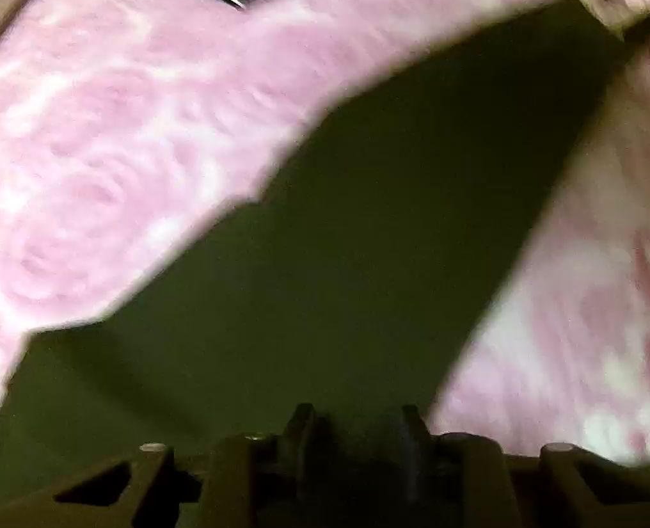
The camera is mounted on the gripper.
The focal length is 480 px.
Question: Does point [595, 433] lie farther from the camera than point [560, 313]? Yes or no?
Answer: no

Question: Which of the two, point [327, 234] or point [172, 97], is further from the camera?
Answer: point [172, 97]

Question: Of the two, point [396, 207] and point [601, 415], which one is farther back?
Answer: point [396, 207]

Question: Estimate how far from the lens point [249, 6] is. Use cm. Round it.
Answer: 33

Question: From point [172, 97], how far is point [601, 415] in cm? Round it.
Answer: 30

